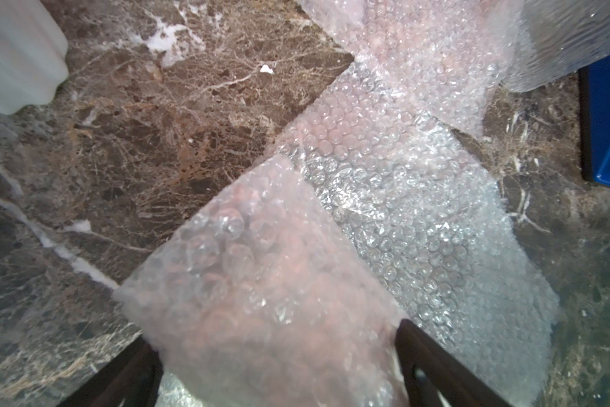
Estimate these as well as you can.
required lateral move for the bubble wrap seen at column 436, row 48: right
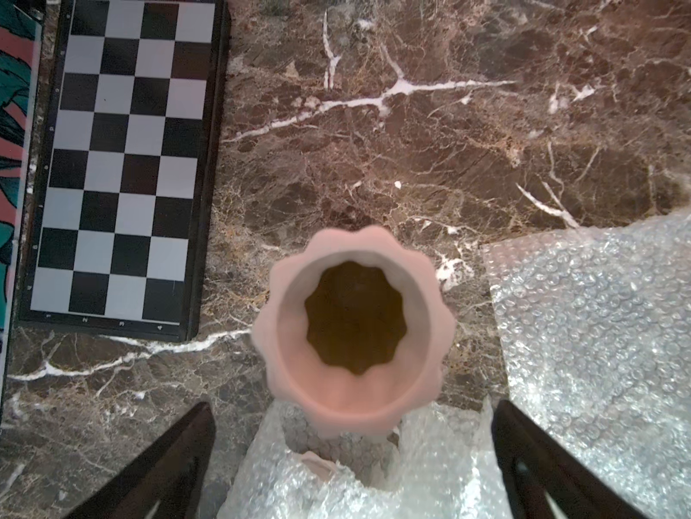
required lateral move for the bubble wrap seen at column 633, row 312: right
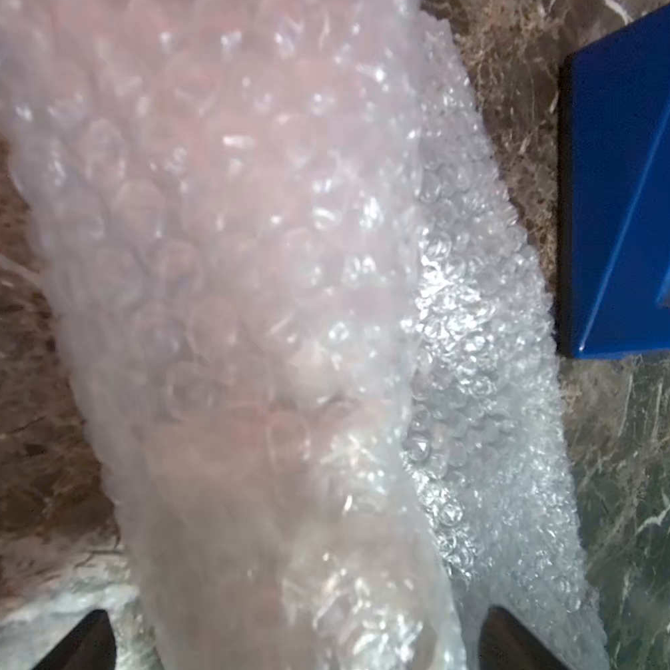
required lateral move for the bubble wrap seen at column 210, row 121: left
